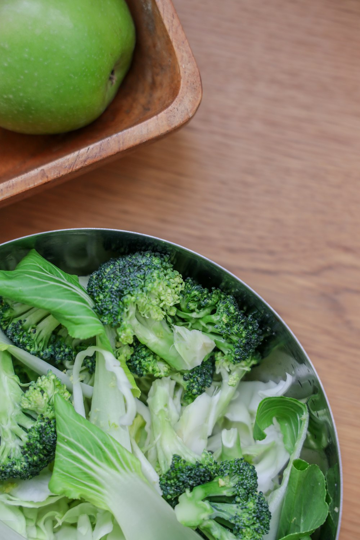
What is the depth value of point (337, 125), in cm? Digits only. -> 43.2
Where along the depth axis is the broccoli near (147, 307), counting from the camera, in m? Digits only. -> 0.377
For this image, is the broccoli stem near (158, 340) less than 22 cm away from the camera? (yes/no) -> No.
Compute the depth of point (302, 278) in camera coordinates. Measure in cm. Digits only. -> 42.4
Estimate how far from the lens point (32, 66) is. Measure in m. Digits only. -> 0.383
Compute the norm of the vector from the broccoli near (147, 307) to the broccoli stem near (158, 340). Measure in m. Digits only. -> 0.019
